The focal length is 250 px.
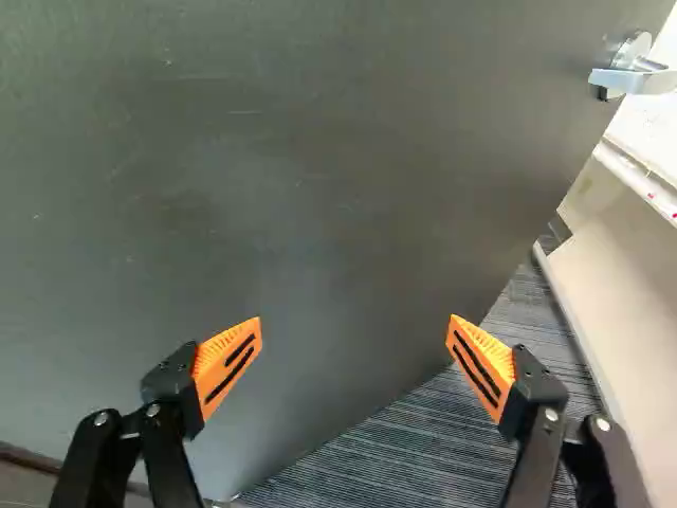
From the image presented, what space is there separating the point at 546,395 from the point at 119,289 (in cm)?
30.3

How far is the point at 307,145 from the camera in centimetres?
20.6

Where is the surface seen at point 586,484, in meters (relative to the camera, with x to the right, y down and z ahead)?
(0.092, 0.084, 0.092)

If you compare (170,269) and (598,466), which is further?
(170,269)

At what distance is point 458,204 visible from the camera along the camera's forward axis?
1.159 feet

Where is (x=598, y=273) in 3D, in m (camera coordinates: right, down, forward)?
(1.122, 0.039, 1.108)

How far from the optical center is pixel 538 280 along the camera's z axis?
55.23 inches

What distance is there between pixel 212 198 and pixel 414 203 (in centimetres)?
22.0

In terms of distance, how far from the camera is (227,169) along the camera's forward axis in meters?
0.191

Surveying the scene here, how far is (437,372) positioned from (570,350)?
64.6 centimetres

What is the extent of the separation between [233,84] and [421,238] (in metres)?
0.284

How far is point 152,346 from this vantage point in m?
0.266

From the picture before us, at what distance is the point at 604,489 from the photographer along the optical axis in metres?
0.078

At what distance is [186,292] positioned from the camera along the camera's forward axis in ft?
0.801

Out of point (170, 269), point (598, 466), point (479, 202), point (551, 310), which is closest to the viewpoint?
point (598, 466)

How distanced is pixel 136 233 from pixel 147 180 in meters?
0.045

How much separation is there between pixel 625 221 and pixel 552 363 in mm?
681

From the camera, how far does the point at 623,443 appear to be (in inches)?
3.45

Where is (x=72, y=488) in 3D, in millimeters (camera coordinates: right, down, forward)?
(-88, 71, 74)

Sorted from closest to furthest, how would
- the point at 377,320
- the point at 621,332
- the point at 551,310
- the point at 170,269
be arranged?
the point at 170,269
the point at 377,320
the point at 621,332
the point at 551,310

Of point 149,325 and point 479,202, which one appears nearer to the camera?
point 149,325

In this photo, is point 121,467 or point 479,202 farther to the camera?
point 479,202

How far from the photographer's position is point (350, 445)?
2.854ft
